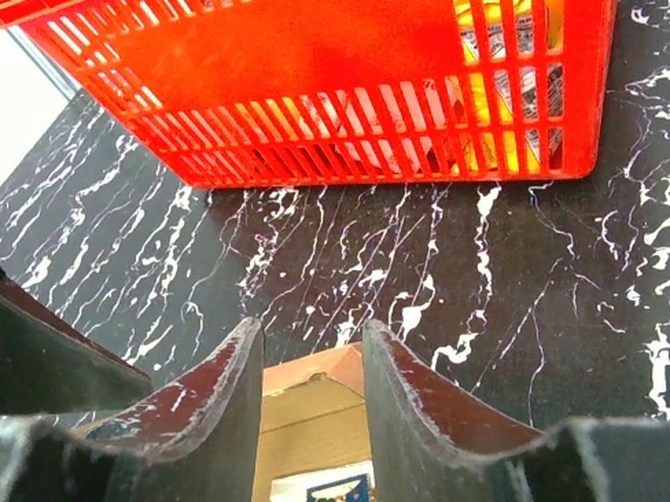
Depth to the point at (431,228), please. Answer in centimeters. Tell me briefly. -> 41.0cm.
Find the depth of the point at (106,436). Answer in centimeters. Answer in a sentence. -> It's 7.2cm away.
is the point at (30,34) behind the point at (626,242) depth-wise -> yes
What's the distance from my viewpoint to the point at (430,313) (centimeters)? Tell me briefly. -> Depth: 36.3cm.
Which is nearer in depth, the point at (475,264) or the point at (236,210)? Answer in a sentence. -> The closer one is the point at (475,264).
What is the distance between the point at (236,210) and the point at (30,34), measured point to point (centimeters)? Tell me briefly. -> Somewhere around 21.8cm.
How far is the point at (106,436) away from the point at (626,242) (centimeters)? Answer in a sentence. -> I'd say 34.6cm.
